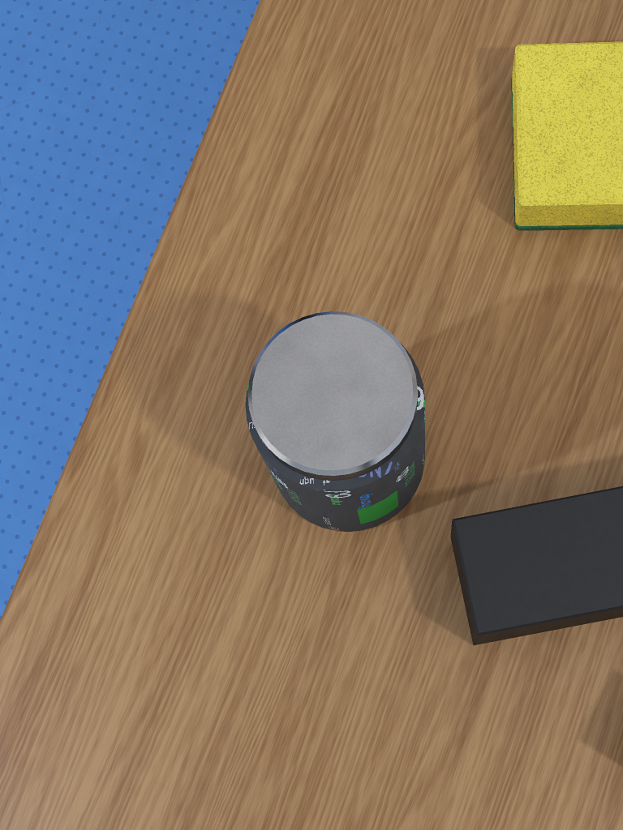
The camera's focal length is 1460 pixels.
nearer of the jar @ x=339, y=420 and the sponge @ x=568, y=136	The jar
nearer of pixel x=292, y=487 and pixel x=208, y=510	Pixel x=292, y=487
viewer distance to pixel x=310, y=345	0.655 meters
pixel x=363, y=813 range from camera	0.742 meters
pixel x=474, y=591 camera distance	0.707 meters
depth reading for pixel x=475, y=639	0.720 meters
